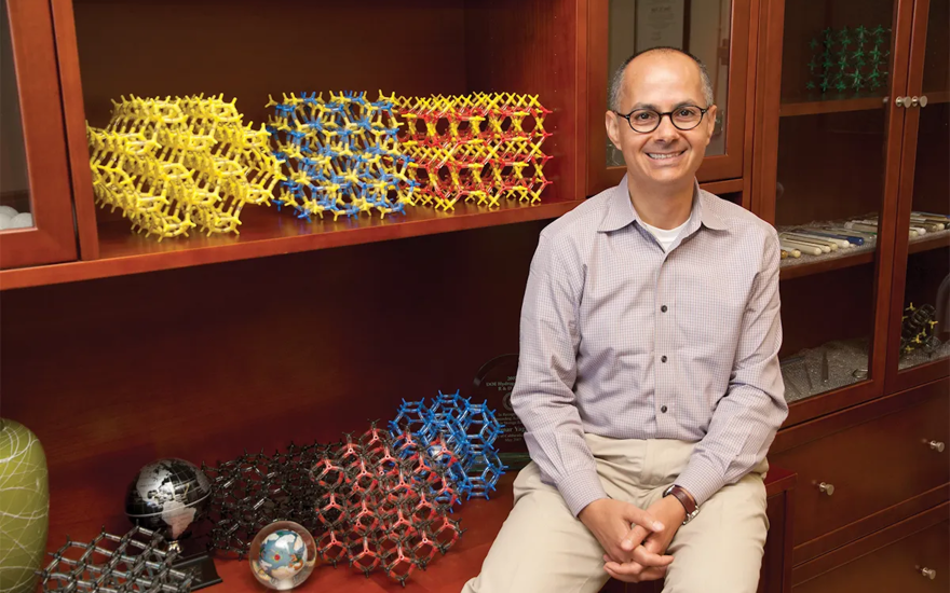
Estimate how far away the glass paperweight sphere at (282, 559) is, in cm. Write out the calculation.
Opposite edges: (282, 520), (282, 590)
Actual span ≈ 11.4 cm
Span in pixels = 590 - 520 = 70 px
Focal length ≈ 900 px
Depth = focal length * actual span / span in pixels = 900 * 11.4 / 70 = 146.6 cm
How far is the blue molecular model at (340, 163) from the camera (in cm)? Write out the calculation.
Opposite edges: (274, 155), (408, 156)
Actual span ≈ 22.9 cm
Span in pixels = sqrt((408 - 274)^2 + (156 - 155)^2) = 134 px
Depth = focal length * actual span / span in pixels = 900 * 22.9 / 134 = 153.8 cm
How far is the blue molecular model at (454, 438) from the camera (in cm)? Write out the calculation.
Opposite edges: (402, 399), (494, 489)
Actual span ≈ 25.1 cm
Span in pixels = sqrt((494 - 402)^2 + (489 - 399)^2) = 129 px
Depth = focal length * actual span / span in pixels = 900 * 25.1 / 129 = 175.1 cm
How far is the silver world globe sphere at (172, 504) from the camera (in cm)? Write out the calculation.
Opposite edges: (184, 459), (151, 530)
Actual span ≈ 13.1 cm
Span in pixels = sqrt((184 - 151)^2 + (530 - 459)^2) = 78 px
Depth = focal length * actual span / span in pixels = 900 * 13.1 / 78 = 151.2 cm
